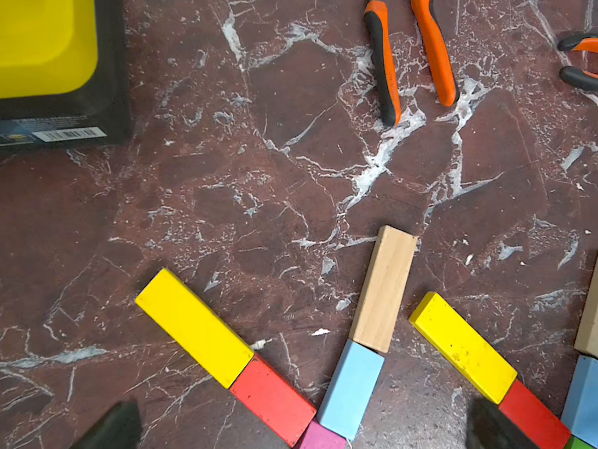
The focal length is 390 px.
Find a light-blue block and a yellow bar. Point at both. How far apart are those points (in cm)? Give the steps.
Light-blue block: at (354, 381), depth ≈ 29.5 cm
Yellow bar: at (435, 318), depth ≈ 31.3 cm
Offset across the image ≈ 7.8 cm
Depth offset = 31.3 − 29.5 = 1.8 cm
Total distance = √(offset across the image² + depth offset²) = √(7.8² + 1.8²) = 8.0 cm
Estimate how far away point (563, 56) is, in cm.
39.5
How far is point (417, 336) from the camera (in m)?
0.324
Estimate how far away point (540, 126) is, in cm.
37.6
